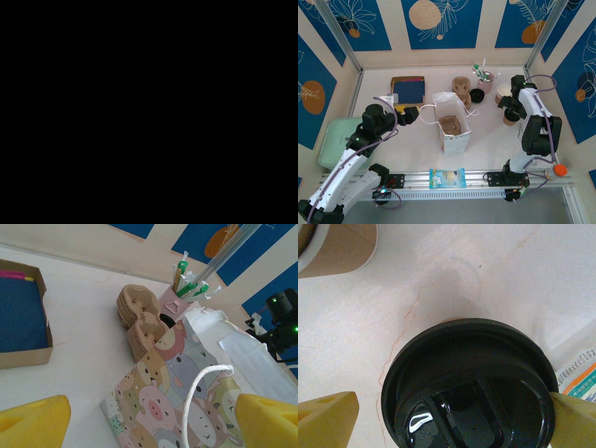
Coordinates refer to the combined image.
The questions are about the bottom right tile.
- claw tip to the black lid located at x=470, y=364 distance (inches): 1.3
